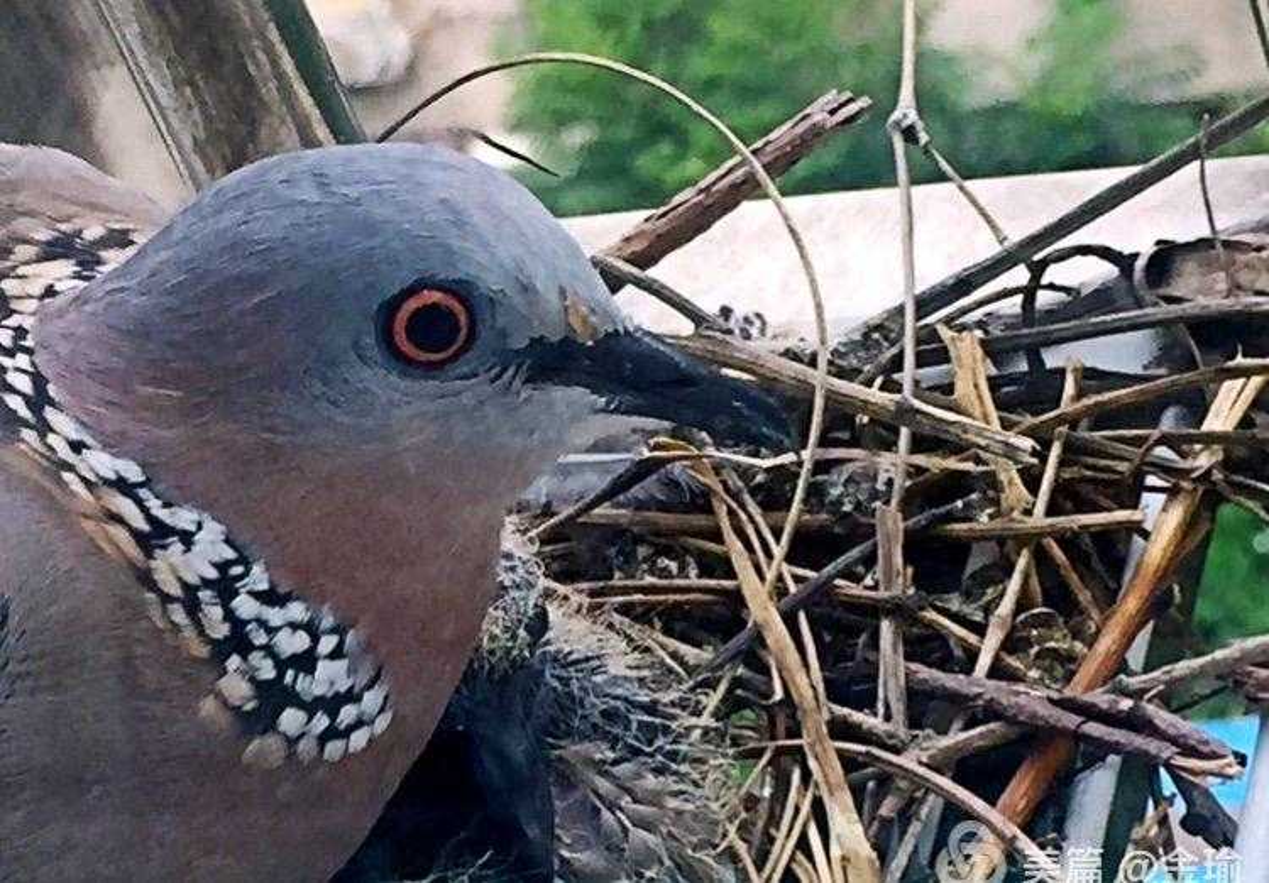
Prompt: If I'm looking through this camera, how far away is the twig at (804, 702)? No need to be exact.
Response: 20 cm

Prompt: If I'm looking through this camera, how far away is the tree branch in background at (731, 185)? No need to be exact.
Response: 22 cm

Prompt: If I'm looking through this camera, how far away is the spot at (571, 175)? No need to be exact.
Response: 23 cm

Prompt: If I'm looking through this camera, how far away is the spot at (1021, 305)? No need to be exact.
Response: 23 cm

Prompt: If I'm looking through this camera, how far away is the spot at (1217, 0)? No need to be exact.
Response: 25 cm

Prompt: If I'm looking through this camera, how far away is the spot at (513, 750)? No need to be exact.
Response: 18 cm

